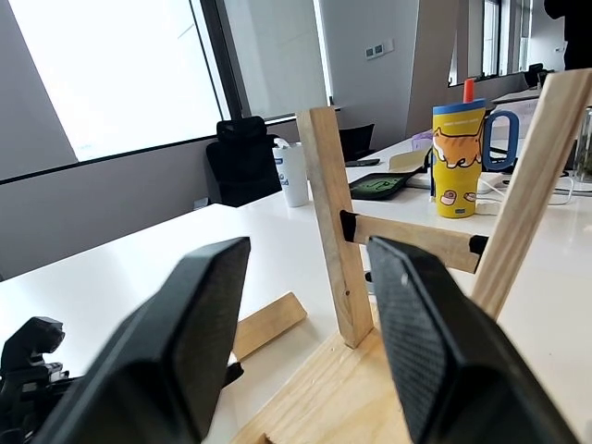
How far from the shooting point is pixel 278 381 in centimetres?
27.2

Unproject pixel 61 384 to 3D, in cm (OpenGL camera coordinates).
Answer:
(-20.4, -12.7, -23.8)

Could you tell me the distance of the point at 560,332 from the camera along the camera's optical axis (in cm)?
26.4

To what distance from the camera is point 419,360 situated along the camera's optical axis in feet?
0.216

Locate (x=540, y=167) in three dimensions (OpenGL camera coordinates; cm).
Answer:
(11.8, 3.3, -13.8)

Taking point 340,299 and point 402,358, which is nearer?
point 402,358

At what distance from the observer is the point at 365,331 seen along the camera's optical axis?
0.270 metres

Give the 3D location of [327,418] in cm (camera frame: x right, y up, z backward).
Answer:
(2.0, -13.5, -20.8)

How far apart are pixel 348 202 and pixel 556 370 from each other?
22.3cm

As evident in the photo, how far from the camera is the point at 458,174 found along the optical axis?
508 mm

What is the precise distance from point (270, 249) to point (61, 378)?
0.366 metres

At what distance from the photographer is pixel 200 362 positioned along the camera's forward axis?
0.067 meters

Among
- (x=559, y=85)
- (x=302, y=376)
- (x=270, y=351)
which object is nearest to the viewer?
(x=559, y=85)

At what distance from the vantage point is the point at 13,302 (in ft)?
1.784

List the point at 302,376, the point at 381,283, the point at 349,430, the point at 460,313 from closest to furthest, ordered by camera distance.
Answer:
the point at 460,313 < the point at 381,283 < the point at 349,430 < the point at 302,376

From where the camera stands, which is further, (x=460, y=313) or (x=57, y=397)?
(x=57, y=397)

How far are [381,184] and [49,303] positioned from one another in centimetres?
84.1

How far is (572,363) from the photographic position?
0.234 m

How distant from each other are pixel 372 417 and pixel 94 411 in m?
0.205

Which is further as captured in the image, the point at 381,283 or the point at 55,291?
the point at 55,291

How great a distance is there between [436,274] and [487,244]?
0.121 meters

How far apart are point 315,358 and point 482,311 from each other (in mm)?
220

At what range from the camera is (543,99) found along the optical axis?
0.427ft
